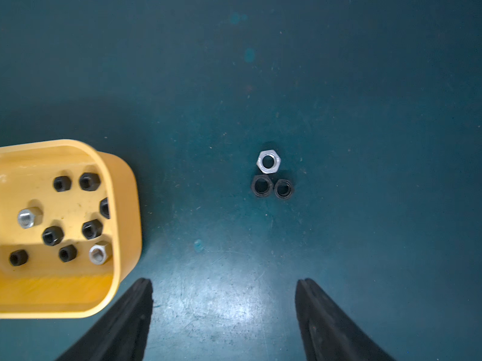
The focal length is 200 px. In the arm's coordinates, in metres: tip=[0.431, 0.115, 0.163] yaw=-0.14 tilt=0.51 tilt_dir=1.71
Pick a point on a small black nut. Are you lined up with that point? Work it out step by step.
Small black nut: pixel (92, 229)
Going straight down, the gripper lands at: (236, 225)
Error right in the picture ≈ -0.187 m
Error up in the picture ≈ -0.011 m
Picture right, in the arm's axes = (cos(yaw), sin(yaw)) = (cos(-0.14), sin(-0.14)) = (0.990, -0.140)
Picture up, in the arm's axes = (-sin(yaw), cos(yaw)) = (0.140, 0.990)
Move = error right × picture right + error up × picture up = -0.187 × (0.990, -0.140) + (-0.011) × (0.140, 0.990) = (-0.187, 0.015) m
New position = tip + move = (0.431, 0.115) + (-0.187, 0.015) = (0.244, 0.130) m
Distance to move = √((-0.187)² + 0.015²) = 0.188 m
Lined up (within 0.02 m)? 0.188 ≥ 0.02, so no
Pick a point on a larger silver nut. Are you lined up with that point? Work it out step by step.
Larger silver nut: pixel (100, 252)
Going straight down, the gripper lands at: (236, 225)
Error right in the picture ≈ -0.175 m
Error up in the picture ≈ -0.038 m
Picture right, in the arm's axes = (cos(yaw), sin(yaw)) = (cos(-0.14), sin(-0.14)) = (0.990, -0.140)
Picture up, in the arm's axes = (-sin(yaw), cos(yaw)) = (0.140, 0.990)
Move = error right × picture right + error up × picture up = -0.175 × (0.990, -0.140) + (-0.038) × (0.140, 0.990) = (-0.179, -0.013) m
New position = tip + move = (0.431, 0.115) + (-0.179, -0.013) = (0.252, 0.102) m
Distance to move = √((-0.179)² + (-0.013)²) = 0.179 m
Lined up (within 0.02 m)? 0.179 ≥ 0.02, so no
